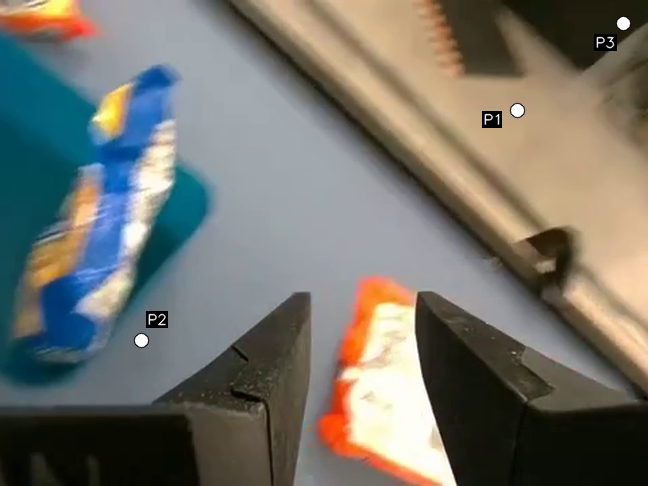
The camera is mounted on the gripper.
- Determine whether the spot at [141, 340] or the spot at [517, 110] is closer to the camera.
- The spot at [141, 340]
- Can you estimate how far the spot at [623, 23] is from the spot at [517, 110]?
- 657 millimeters
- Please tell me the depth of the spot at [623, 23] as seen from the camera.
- 1951 millimeters
